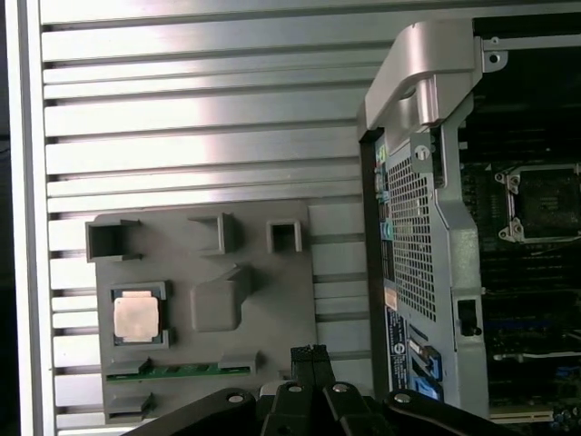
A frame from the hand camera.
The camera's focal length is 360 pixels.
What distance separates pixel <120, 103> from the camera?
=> 0.375 m or so.
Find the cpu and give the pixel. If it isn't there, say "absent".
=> <136, 318>
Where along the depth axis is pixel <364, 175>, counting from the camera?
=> I'd estimate 0.352 m.
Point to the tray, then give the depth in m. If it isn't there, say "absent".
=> <272, 301>, 0.363 m
